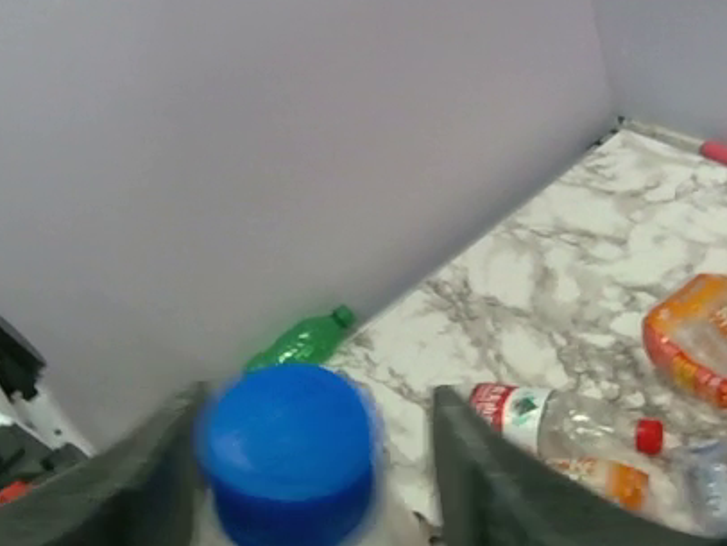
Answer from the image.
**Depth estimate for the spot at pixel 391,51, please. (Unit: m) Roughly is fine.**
~0.83 m

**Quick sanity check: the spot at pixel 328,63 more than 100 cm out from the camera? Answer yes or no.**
no

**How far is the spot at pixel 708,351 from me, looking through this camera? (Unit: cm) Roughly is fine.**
~64 cm

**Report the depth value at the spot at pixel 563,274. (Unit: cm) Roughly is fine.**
~85 cm

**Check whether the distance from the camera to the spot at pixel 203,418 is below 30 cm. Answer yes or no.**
yes

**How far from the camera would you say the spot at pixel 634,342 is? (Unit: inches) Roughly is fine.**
~29 in

